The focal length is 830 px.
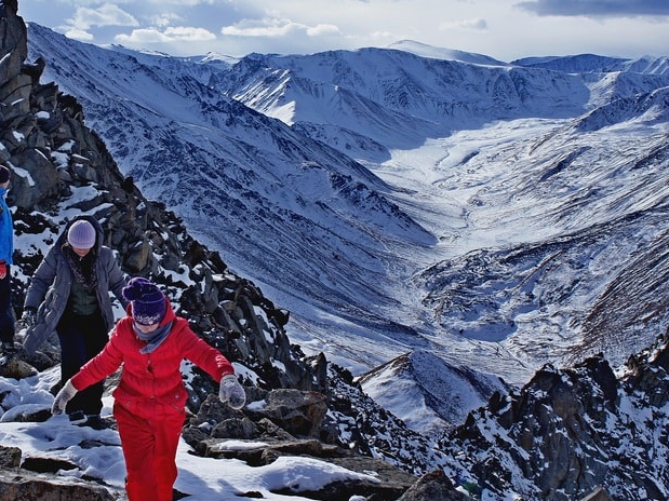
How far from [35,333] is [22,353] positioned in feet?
12.5

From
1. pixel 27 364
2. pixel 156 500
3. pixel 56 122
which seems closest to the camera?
pixel 156 500

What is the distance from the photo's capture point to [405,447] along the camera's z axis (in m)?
43.0

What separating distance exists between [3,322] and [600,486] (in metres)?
37.4

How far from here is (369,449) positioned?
123 feet

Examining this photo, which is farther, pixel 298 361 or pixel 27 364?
pixel 298 361

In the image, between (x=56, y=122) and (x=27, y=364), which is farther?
(x=56, y=122)

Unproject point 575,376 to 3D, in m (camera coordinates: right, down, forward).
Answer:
(14.20, 7.54, 51.97)

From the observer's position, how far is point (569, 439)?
47746mm

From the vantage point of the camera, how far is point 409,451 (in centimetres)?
4286

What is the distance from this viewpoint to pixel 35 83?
43.9m

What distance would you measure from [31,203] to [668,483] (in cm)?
3814

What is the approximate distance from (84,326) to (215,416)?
3.67 m

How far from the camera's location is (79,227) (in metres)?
11.9

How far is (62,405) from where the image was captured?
9976mm

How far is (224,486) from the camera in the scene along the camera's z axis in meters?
11.2

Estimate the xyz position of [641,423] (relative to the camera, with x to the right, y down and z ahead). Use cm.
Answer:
(1851, 1062, 5368)

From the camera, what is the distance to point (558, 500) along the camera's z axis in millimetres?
45135

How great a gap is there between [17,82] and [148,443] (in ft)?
122

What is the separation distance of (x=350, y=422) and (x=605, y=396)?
20.7 m

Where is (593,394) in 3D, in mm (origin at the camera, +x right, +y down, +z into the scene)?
(15357, 8679, 52356)

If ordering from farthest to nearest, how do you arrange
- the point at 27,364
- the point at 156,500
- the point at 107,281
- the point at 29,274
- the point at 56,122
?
1. the point at 56,122
2. the point at 29,274
3. the point at 27,364
4. the point at 107,281
5. the point at 156,500

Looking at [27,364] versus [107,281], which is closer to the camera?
[107,281]
